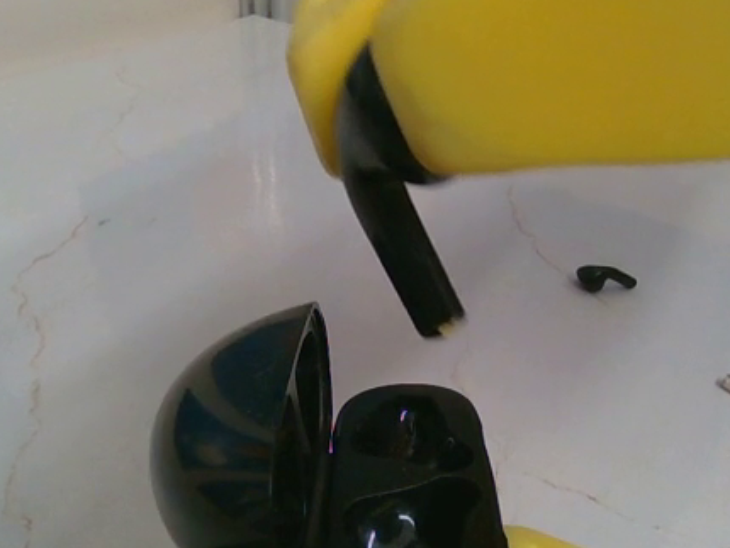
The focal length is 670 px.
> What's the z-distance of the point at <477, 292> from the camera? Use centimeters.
Around 34 cm.
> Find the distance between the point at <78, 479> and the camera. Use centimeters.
Depth: 23 cm.
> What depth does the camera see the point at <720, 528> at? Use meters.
About 0.22 m from the camera.
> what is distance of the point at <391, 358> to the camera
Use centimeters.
Its depth is about 29 cm.
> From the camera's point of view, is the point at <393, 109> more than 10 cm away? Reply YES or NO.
NO
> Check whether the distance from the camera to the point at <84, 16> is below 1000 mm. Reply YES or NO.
YES
